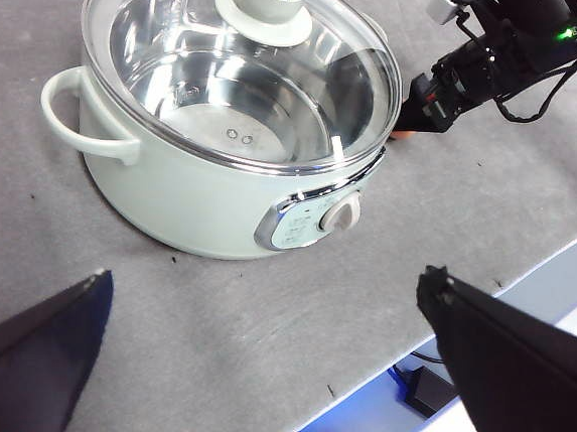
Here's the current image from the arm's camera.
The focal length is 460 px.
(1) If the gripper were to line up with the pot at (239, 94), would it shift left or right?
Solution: left
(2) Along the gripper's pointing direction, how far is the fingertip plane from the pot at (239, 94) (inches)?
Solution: 14.0 in
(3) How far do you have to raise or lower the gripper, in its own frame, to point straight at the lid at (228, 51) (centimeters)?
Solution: 4.3 cm up
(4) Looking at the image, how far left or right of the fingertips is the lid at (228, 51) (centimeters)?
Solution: 3.8 cm to the left
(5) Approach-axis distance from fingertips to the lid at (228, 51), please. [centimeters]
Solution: 33.9 cm
